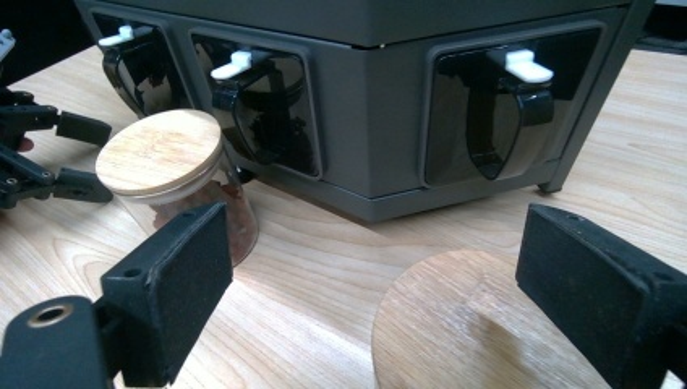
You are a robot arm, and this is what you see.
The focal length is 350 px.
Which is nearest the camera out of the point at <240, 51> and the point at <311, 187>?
the point at <240, 51>
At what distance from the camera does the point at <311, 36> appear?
15.8 centimeters
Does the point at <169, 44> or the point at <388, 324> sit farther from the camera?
the point at <169, 44>
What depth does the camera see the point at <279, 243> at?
24.5 centimeters
